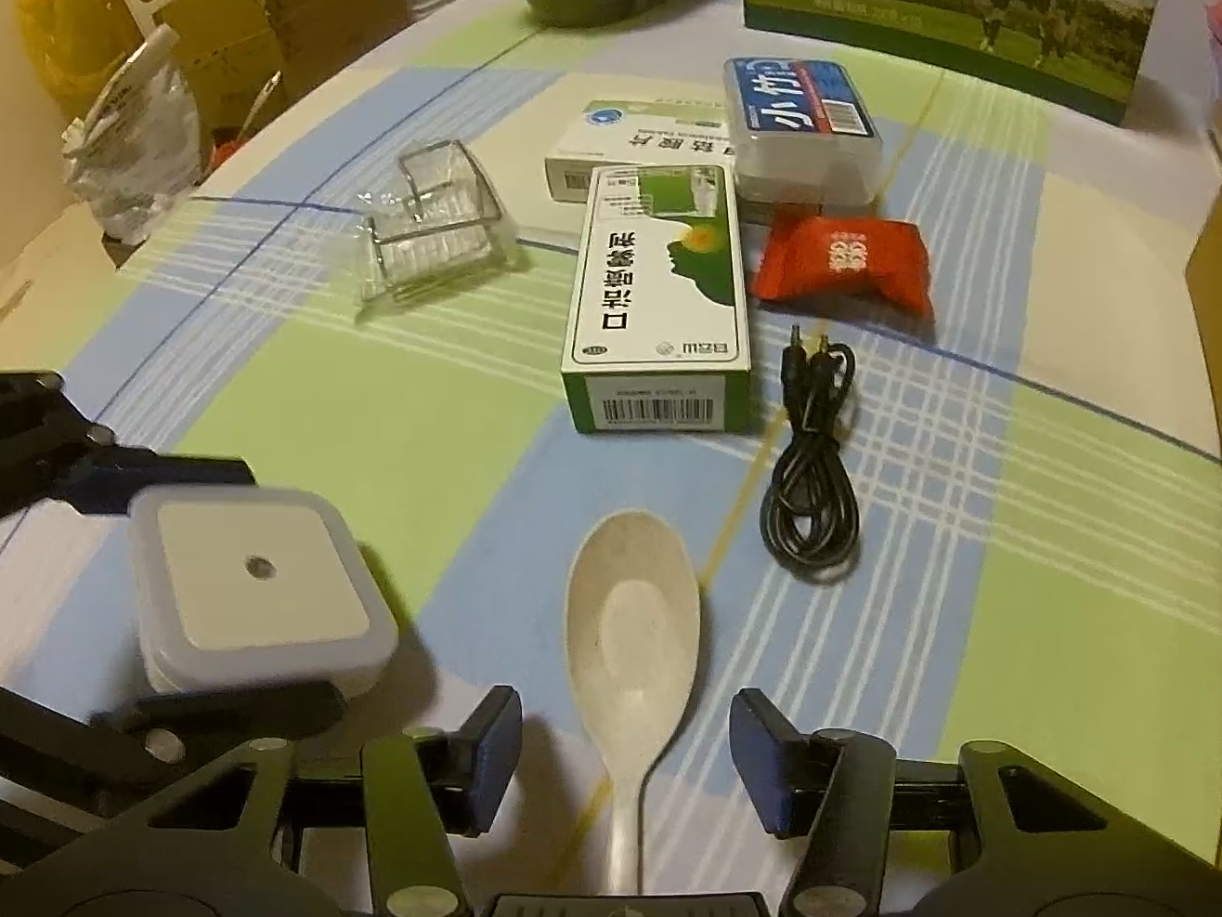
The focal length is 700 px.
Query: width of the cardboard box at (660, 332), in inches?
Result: Approx. 2.2 inches
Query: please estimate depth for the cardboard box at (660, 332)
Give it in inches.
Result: Approx. 8.0 inches
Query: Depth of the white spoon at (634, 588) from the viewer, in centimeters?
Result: Approx. 18.2 centimeters
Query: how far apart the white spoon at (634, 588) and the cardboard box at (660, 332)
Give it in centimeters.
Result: Approx. 7.9 centimeters
